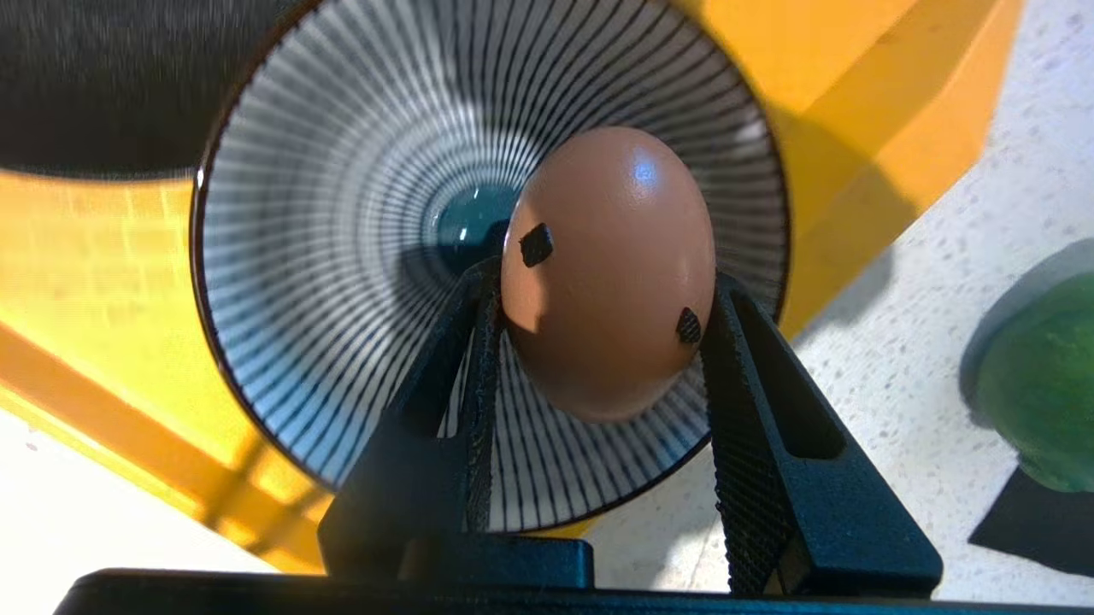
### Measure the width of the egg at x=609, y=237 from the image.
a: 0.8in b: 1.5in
b

